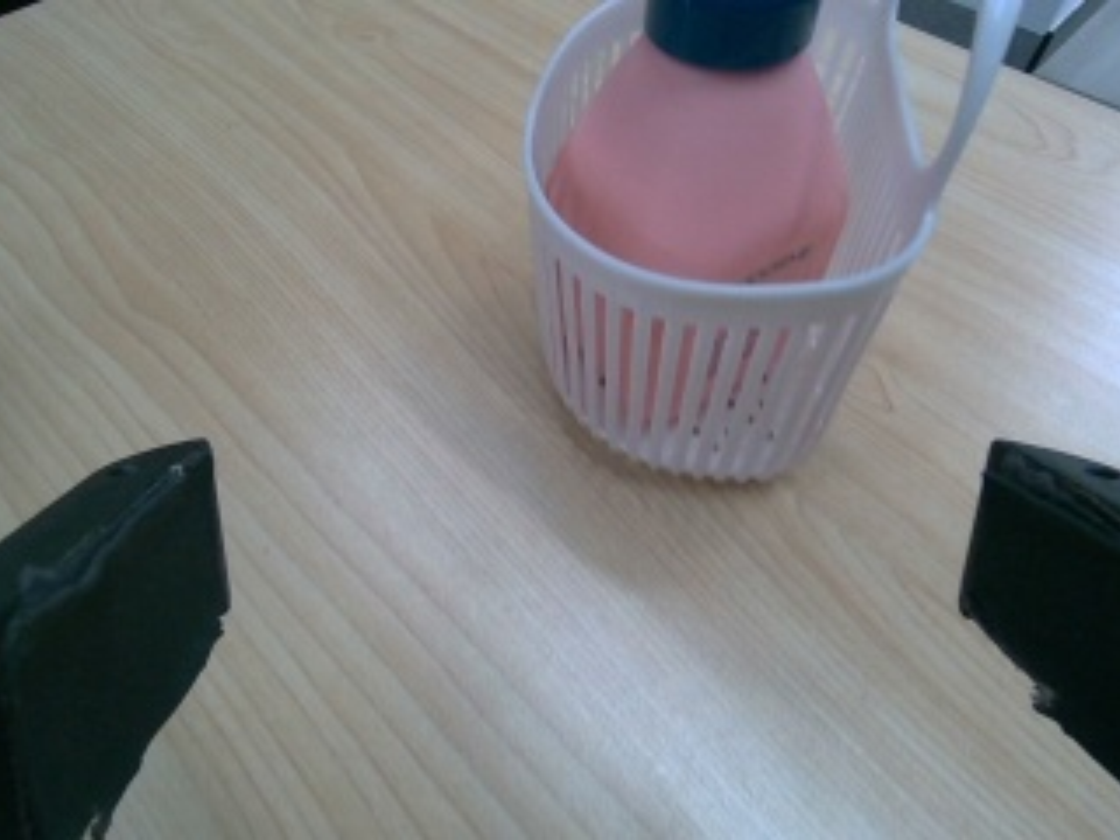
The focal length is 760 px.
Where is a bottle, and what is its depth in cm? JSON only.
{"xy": [698, 183], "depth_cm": 18.0}
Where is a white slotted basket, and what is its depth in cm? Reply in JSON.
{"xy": [645, 330], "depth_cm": 17.4}
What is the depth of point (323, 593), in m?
0.219
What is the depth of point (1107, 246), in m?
0.291
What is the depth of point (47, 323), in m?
0.283
